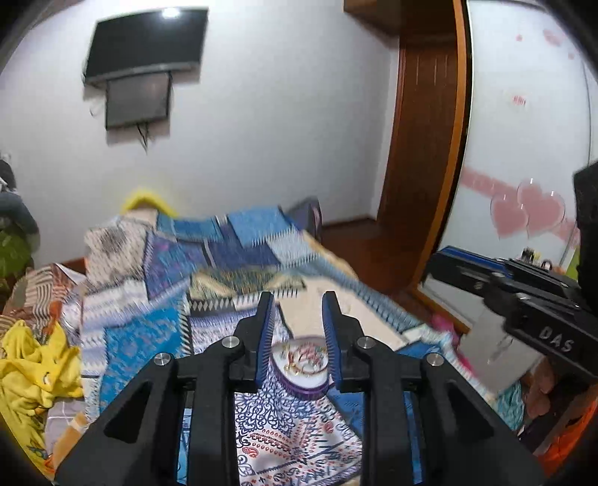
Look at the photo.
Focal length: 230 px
Query: Is the point at column 469, row 217 more distant from the camera than 2.1 m? Write 1 for yes and 0 for no.
Result: 0
Query: Please compare the point at column 184, row 192 and the point at column 111, row 243 and say which is nearer to the camera.
Result: The point at column 111, row 243
Query: Checking: how far is the patterned blue bedspread near column 149, row 337 from my camera right now, in m? Roughly is fine.
Result: Roughly 0.30 m
Query: Who is nearer to the camera, the point at column 316, row 302 or the point at column 268, row 265?
Result: The point at column 316, row 302
Query: Find the depth of the point at column 351, row 400. [m] Roughly is fine.
Result: Roughly 0.25 m
Query: How far does the point at column 147, row 184 lie from the point of view of this shot, in m? Roughly is fine.
Result: Roughly 1.15 m
